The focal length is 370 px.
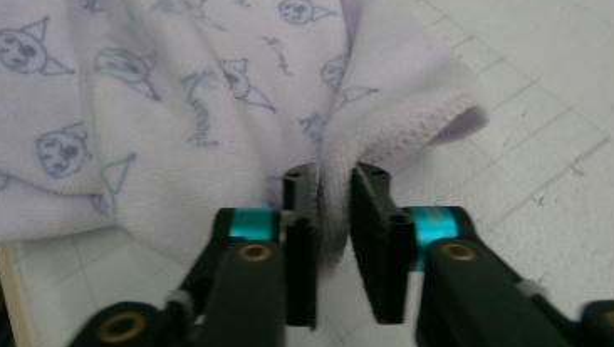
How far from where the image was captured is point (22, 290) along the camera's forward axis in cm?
14.1

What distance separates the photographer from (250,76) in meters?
0.161

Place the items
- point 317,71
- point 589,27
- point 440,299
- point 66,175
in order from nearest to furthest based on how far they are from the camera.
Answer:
1. point 440,299
2. point 66,175
3. point 317,71
4. point 589,27

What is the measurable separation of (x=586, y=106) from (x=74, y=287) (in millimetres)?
234

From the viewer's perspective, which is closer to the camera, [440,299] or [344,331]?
[440,299]

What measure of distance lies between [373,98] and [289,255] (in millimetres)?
80

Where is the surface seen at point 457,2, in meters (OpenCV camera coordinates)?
(0.083, -0.095, 0.205)

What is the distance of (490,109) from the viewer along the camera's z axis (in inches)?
6.74

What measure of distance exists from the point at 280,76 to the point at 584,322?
0.138 metres

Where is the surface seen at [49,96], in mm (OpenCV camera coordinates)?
(-102, -31, 140)

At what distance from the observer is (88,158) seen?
0.139 m

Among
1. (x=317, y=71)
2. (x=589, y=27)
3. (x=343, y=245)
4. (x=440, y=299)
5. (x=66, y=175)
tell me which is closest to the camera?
(x=440, y=299)

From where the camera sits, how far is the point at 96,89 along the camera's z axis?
13.3 cm

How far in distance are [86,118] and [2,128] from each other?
0.027 m

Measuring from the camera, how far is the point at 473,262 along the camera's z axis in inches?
2.61

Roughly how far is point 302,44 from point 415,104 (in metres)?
0.074

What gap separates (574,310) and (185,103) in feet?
0.517

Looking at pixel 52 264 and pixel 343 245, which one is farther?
pixel 52 264

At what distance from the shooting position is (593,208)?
14.6 centimetres

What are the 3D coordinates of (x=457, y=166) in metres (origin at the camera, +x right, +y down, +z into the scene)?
(0.064, -0.003, 0.158)

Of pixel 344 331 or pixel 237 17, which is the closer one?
pixel 344 331

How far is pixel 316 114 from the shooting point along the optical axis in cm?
16.1

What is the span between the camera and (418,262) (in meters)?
0.078
